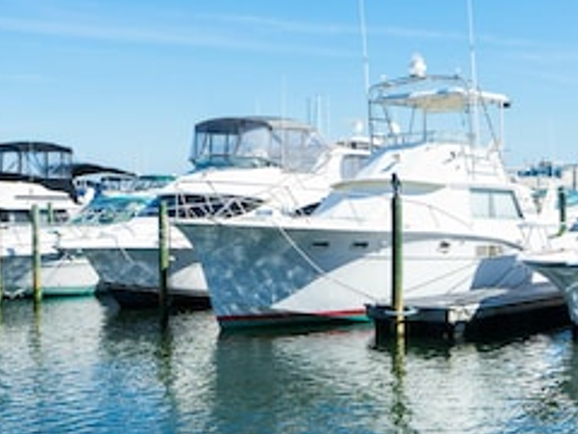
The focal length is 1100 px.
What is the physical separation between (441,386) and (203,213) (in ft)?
49.2

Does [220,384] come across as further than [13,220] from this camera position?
No

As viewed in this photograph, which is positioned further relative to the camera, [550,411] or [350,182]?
[350,182]

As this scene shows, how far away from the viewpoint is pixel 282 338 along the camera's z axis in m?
26.2

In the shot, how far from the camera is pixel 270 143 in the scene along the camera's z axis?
40539mm

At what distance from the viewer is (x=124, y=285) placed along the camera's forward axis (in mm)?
32519

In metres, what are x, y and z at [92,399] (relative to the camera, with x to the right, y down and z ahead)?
(-3.50, 3.23, 19.59)

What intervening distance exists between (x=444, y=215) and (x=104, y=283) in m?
11.1

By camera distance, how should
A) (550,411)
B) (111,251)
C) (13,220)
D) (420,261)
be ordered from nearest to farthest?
(550,411) → (420,261) → (111,251) → (13,220)

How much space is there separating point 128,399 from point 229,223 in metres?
7.65

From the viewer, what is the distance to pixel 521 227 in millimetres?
29463

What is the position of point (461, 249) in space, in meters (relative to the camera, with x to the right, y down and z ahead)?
(4.22, 0.79, 27.84)

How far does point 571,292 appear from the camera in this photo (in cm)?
2468

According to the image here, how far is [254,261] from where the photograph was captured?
2695 centimetres

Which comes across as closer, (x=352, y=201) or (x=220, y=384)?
(x=220, y=384)

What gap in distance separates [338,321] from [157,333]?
4.53 meters

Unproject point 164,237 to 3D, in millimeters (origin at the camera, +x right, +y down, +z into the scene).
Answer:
(-3387, 559, 29942)

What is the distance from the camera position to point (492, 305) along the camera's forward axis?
2642 cm

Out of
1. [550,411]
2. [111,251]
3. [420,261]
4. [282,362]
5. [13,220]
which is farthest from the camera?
[13,220]

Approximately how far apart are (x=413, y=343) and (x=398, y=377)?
3.69 meters

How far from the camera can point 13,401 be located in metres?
19.4

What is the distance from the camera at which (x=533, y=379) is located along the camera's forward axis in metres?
21.1

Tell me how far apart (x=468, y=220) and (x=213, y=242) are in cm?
660
